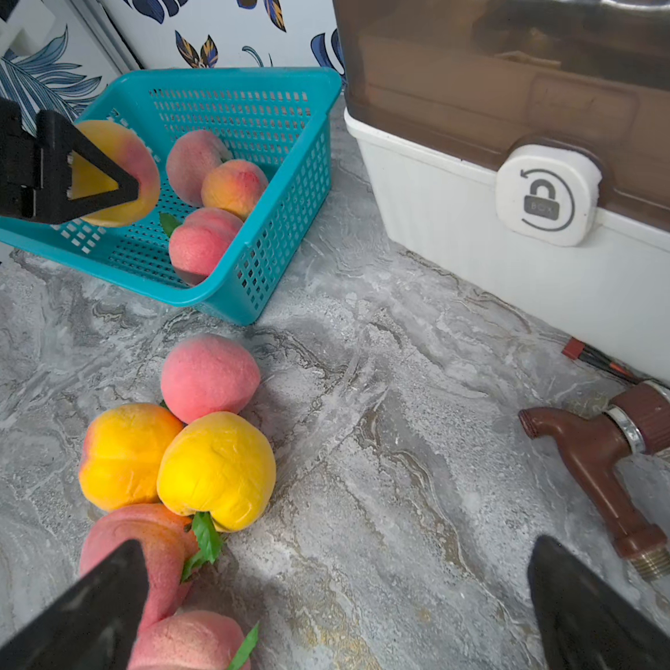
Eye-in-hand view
Query: With respect to the picture, does the brown tap head down or up to reach the pink peach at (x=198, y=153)?
a: up b: down
Result: a
Query: In this wrist-camera shot, is the brown tap to the right or the left of the pink peach?
a: left b: right
Result: b
Query: does moving the brown tap to the pink peach mean bringing it closer to the camera or farther from the camera?
a: farther b: closer
Result: a
